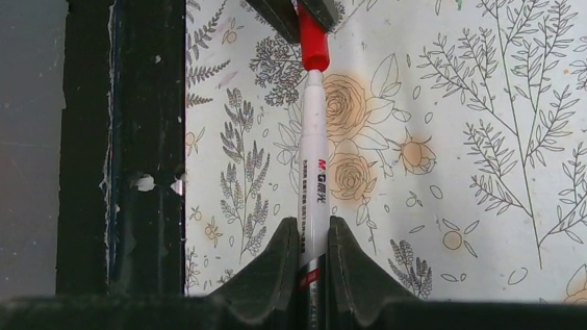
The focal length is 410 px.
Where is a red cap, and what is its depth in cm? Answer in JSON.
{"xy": [313, 39], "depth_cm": 16.0}
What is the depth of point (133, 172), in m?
0.294
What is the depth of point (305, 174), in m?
0.131
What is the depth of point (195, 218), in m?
0.266
